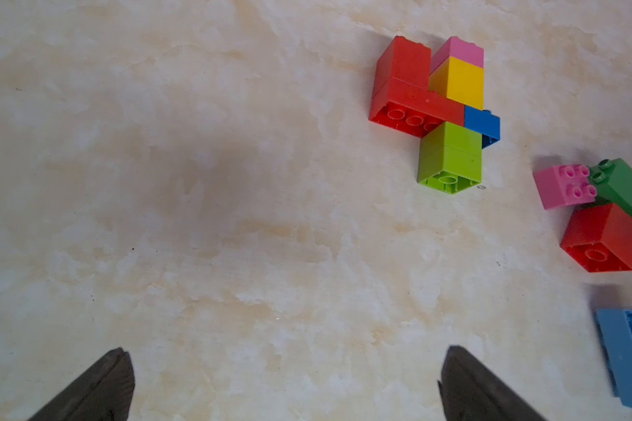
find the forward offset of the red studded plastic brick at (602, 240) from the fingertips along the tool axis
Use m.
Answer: ~0.139 m.
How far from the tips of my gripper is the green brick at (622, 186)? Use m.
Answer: ~0.329 m.
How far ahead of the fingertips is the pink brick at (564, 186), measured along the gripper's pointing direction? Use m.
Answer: ~0.176 m.
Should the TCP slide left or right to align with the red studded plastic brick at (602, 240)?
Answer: Right.
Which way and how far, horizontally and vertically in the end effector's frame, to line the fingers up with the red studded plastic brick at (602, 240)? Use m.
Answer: 0.243 m to the right; 0.059 m down.
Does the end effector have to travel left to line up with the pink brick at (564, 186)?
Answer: No.
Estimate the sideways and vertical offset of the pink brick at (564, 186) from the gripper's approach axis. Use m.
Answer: 0.232 m to the right; 0.034 m down.
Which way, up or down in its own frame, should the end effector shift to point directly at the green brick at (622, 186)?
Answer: Down.
